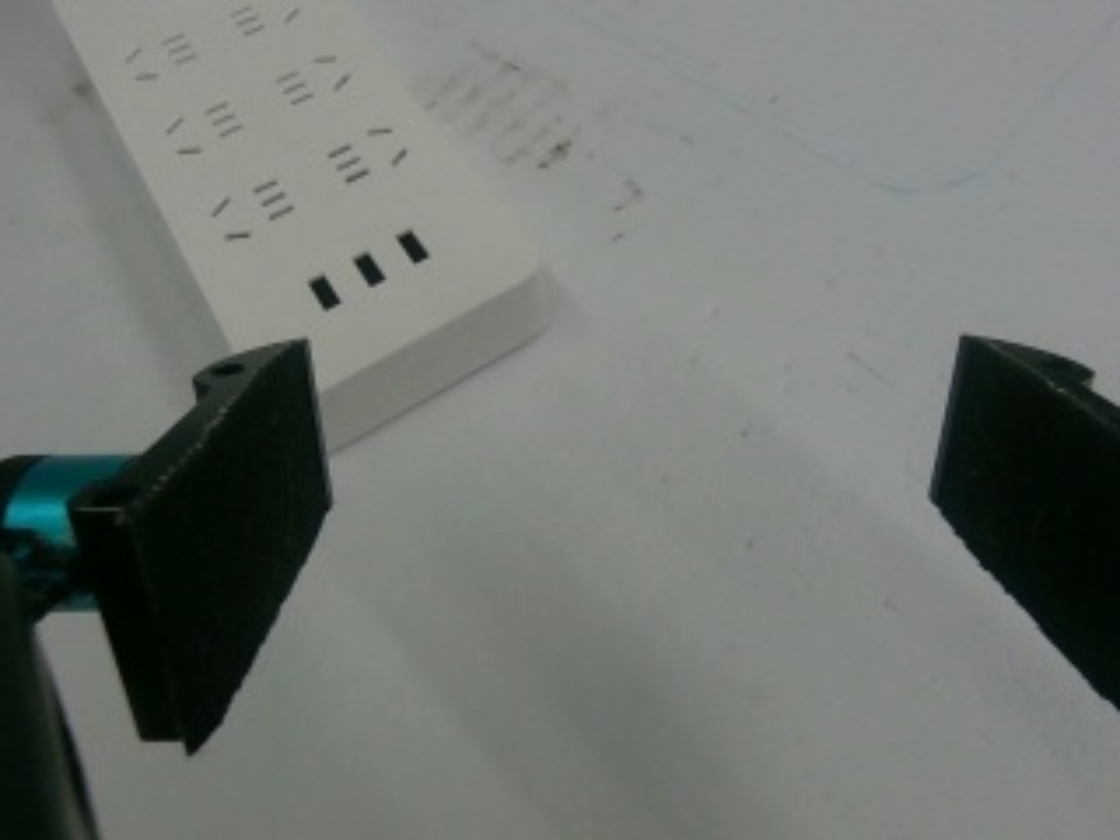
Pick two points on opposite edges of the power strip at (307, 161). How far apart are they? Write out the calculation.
Real size ≈ 8.5 cm
Edge pixels: (174, 237), (415, 101)
Size in the image = √((415 - 174)² + (237 - 101)²) = 277 px
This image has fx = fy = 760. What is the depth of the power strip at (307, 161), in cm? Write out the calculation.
Distance = focal length × real size / size in the image = 760 × 8.5 / 277 = 23.3 cm
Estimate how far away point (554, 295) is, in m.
0.243
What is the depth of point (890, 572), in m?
0.198
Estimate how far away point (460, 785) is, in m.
0.179
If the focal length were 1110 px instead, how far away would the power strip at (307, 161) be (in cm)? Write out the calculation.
Distance = focal length × real size / size in the image = 1110 × 8.5 / 277 = 34.1 cm
